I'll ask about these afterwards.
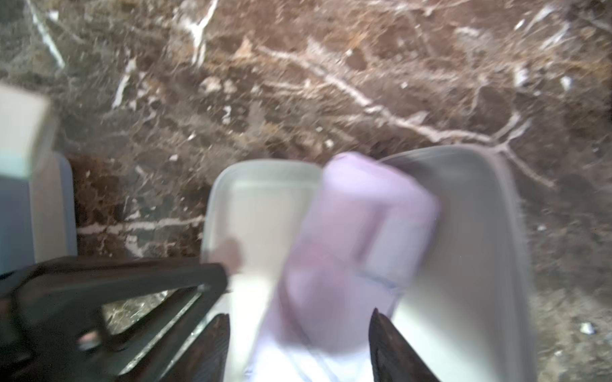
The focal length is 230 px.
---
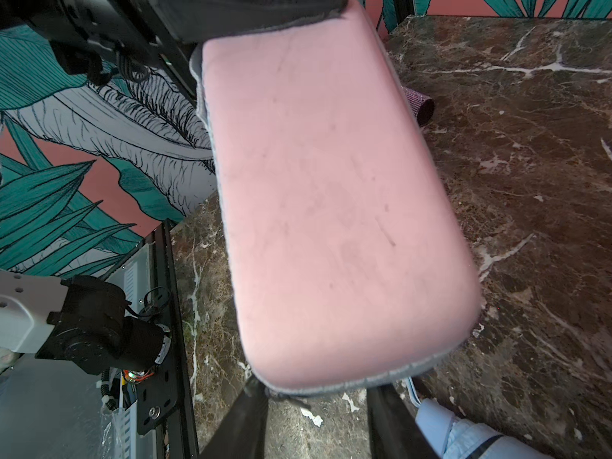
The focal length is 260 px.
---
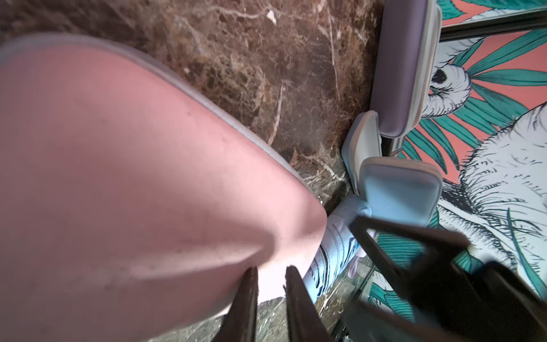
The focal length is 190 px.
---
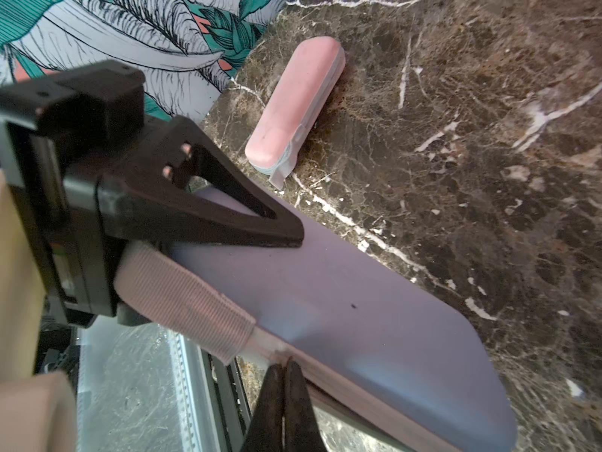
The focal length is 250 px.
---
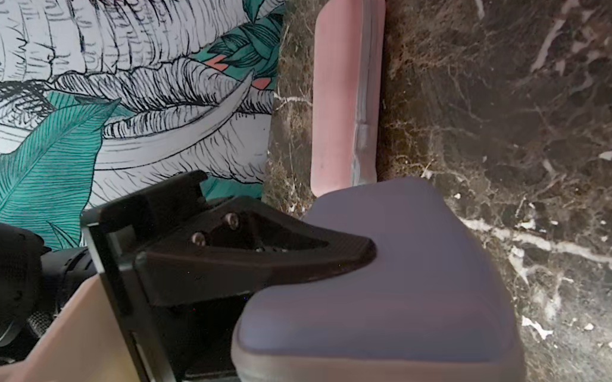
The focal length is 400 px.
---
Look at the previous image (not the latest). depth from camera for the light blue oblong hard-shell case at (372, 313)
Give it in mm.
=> Approx. 113 mm
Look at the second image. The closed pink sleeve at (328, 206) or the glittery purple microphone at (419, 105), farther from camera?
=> The glittery purple microphone
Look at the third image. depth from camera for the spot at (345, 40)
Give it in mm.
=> Approx. 207 mm
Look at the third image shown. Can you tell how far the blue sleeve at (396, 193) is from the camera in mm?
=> Approx. 221 mm
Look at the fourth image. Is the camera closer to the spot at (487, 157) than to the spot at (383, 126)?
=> Yes
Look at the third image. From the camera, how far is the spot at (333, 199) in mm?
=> Approx. 276 mm
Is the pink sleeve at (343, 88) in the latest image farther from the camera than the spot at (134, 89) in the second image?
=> No
